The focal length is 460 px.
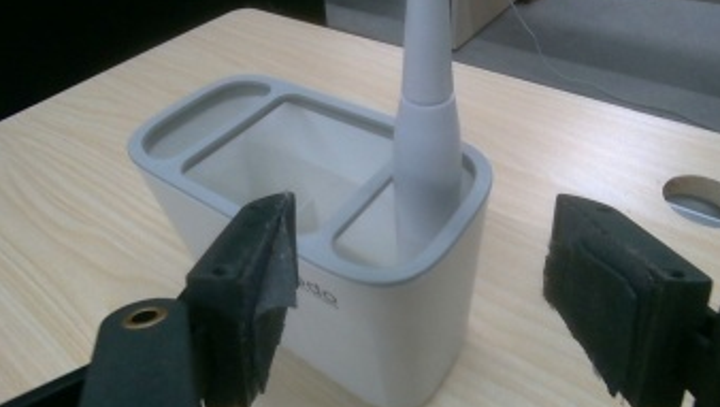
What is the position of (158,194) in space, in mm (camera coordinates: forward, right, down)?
(203, -87, -4)

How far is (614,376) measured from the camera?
0.075 meters

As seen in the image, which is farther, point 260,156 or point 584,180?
point 584,180

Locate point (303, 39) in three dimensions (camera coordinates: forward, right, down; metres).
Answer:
(0.516, -0.062, -0.183)

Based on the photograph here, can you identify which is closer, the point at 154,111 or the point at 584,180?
the point at 584,180

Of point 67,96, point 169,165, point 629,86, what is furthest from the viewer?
point 629,86

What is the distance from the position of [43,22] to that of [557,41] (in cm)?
164.9

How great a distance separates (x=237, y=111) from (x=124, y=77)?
0.318m

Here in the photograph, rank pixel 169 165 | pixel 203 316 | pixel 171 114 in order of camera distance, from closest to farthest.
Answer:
1. pixel 203 316
2. pixel 169 165
3. pixel 171 114

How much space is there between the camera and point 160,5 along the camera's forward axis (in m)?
1.052

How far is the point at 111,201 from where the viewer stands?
0.351 metres

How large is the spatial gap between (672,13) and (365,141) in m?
2.213

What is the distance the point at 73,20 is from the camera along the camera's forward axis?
91.1 cm

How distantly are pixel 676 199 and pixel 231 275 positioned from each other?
0.350m

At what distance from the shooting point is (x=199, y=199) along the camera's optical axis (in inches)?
6.78

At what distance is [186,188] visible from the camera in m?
0.177

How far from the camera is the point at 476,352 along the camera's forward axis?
0.239 m

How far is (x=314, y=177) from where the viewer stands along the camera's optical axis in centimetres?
25.8

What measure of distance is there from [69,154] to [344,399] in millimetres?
322

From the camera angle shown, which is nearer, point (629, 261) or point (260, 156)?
point (629, 261)

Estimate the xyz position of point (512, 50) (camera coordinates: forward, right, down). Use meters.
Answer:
(1.738, 0.586, -0.589)

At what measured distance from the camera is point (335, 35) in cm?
51.5

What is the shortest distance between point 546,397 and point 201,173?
192mm
